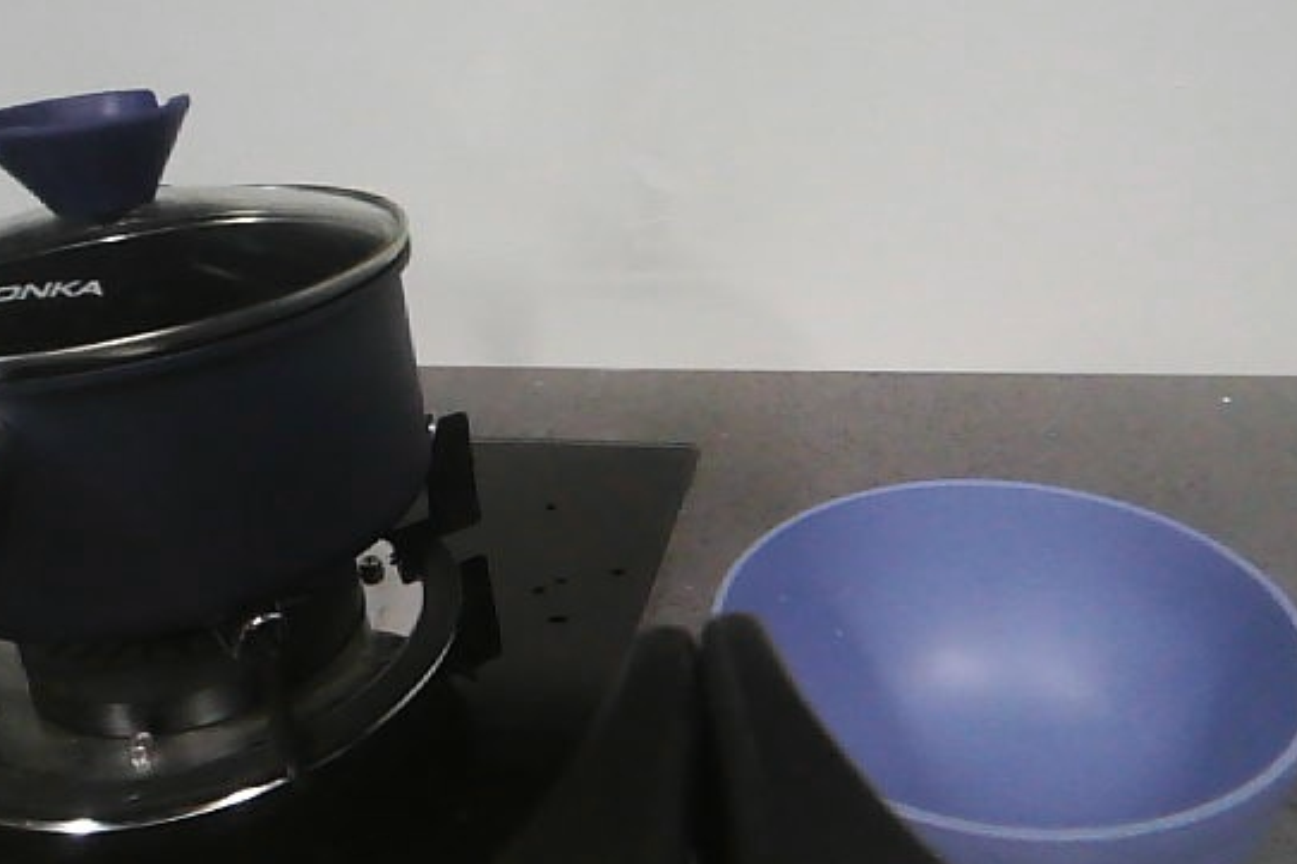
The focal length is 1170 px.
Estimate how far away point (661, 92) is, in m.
0.595
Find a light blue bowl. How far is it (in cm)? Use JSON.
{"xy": [1030, 688], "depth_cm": 36.4}
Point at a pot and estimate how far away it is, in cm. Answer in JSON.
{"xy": [159, 451], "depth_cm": 31.0}
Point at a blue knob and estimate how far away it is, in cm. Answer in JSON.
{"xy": [82, 149], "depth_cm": 34.0}
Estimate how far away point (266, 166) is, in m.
0.630
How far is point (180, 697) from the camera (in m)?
0.369
